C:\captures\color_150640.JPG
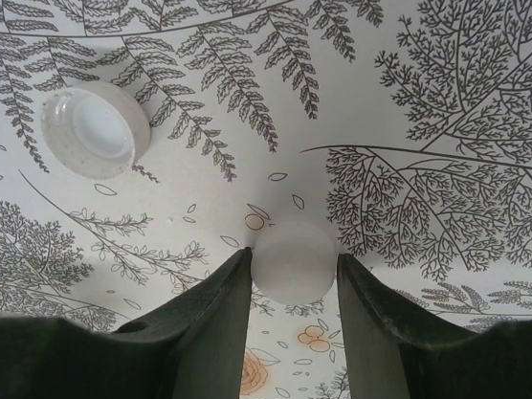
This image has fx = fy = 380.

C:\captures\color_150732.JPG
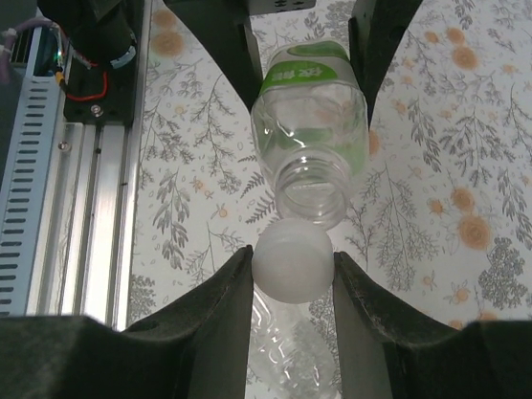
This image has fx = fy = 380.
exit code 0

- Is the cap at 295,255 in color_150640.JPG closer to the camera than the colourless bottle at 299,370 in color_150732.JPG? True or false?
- True
